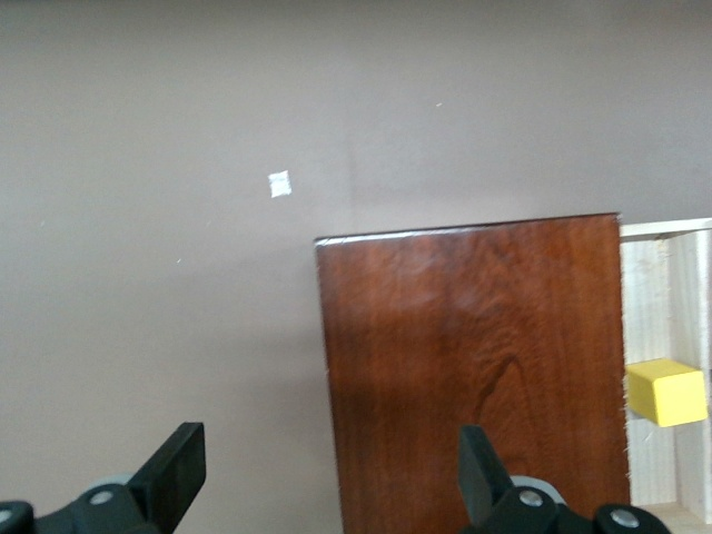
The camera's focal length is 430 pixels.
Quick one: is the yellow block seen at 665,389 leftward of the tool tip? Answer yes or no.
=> no
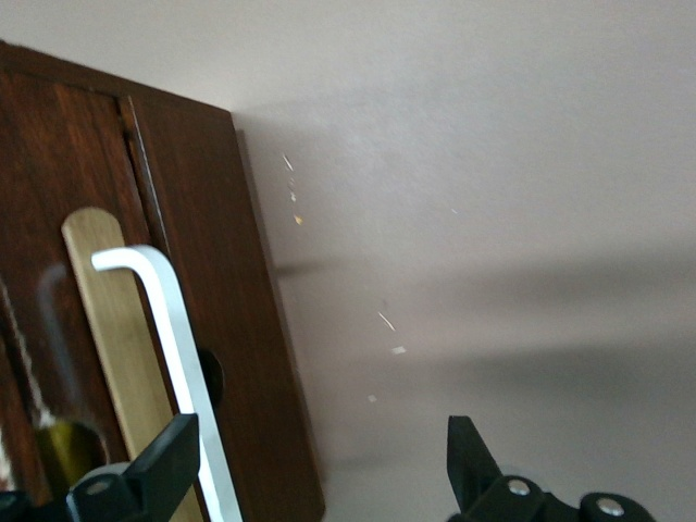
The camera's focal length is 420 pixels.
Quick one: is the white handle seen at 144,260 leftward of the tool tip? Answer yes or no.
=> yes
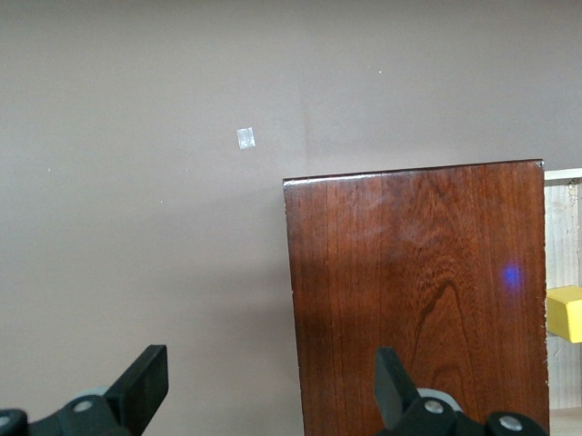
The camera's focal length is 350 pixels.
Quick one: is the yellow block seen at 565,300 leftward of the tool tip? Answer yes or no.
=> no
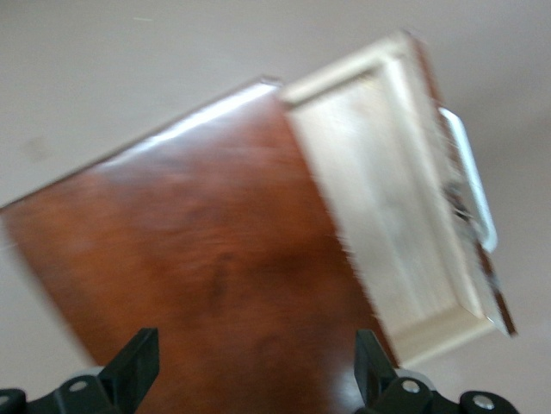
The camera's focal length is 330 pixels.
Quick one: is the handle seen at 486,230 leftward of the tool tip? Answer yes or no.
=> no
